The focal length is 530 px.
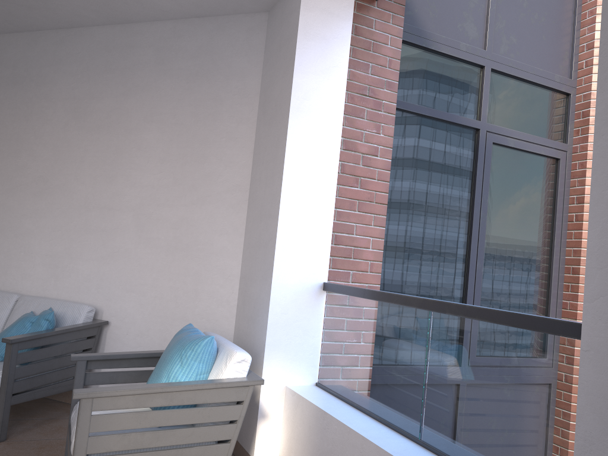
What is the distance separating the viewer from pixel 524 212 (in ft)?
13.8

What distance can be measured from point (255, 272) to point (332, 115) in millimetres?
1061

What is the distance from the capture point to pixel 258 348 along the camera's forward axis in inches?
120

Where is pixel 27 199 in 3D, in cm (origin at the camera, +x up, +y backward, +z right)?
(23, -423, -222)

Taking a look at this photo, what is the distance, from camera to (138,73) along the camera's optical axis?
3970 millimetres

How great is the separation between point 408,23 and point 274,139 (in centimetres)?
143

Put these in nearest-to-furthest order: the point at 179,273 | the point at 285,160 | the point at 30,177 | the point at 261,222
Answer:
the point at 285,160 → the point at 261,222 → the point at 179,273 → the point at 30,177

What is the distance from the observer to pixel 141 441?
7.21ft

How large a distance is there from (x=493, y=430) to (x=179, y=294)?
238 centimetres

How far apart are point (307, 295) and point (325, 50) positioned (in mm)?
1461

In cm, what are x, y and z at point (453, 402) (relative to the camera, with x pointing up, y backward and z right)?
(-68, -204, 58)

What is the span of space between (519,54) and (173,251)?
10.2 feet

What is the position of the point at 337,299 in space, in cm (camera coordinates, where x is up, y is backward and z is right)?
(-40, -298, 19)

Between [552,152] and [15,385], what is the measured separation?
423 centimetres

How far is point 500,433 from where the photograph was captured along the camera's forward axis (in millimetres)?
1817

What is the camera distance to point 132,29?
4.03 m

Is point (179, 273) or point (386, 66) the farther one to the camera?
point (179, 273)

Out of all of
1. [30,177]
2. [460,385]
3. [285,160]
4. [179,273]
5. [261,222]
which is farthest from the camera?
[30,177]

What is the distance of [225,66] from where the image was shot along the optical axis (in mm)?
3707

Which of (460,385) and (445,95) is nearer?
(460,385)

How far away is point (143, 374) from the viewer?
293 centimetres

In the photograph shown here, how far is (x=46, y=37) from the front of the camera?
4336 millimetres

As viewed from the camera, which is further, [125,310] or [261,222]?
[125,310]
